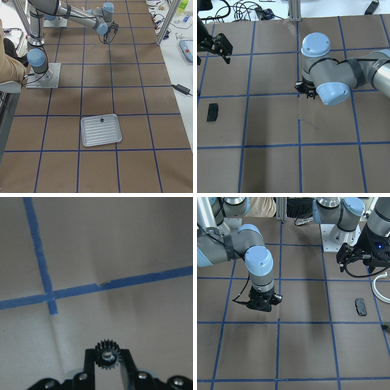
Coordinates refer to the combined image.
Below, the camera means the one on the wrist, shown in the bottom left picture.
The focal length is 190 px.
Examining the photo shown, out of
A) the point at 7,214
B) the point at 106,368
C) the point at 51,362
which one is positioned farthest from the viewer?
the point at 51,362

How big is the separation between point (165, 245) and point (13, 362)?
222mm

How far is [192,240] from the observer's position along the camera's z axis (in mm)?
205

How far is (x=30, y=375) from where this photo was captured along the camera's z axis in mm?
228

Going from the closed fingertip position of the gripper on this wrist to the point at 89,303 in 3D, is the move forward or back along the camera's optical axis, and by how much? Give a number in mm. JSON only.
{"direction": "forward", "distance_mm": 54}

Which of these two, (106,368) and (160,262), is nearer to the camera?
(106,368)

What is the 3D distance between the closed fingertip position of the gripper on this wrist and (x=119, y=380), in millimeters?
89

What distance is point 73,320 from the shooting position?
0.22m

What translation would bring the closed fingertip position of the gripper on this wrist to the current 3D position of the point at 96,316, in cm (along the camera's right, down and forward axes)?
(-0.9, -3.1, 5.7)

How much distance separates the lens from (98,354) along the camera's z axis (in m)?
0.15

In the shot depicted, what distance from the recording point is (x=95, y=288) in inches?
8.33

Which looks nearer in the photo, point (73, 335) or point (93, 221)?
point (93, 221)

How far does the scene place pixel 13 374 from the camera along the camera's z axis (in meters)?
0.23

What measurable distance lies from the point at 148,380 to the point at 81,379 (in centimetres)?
3.9

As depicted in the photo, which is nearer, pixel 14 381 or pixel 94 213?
pixel 94 213

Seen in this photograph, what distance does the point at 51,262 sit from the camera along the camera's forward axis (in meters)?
0.21

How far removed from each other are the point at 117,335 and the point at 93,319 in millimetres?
34

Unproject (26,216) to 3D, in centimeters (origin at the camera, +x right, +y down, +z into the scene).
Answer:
(-7.4, -8.2, 19.7)

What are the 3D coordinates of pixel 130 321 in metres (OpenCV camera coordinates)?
(0.040, 0.033, 0.219)

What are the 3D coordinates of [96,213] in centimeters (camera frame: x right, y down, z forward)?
(-0.1, -8.5, 19.8)

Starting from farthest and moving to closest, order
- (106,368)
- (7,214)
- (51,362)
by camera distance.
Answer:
(51,362) > (7,214) > (106,368)

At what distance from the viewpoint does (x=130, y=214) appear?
199 mm

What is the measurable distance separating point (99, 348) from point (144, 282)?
0.323ft

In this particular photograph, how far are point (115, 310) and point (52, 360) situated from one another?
9.7cm

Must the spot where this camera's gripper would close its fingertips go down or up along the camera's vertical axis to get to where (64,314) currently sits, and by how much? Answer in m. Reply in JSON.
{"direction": "up", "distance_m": 0.033}

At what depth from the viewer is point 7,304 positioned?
0.697 ft
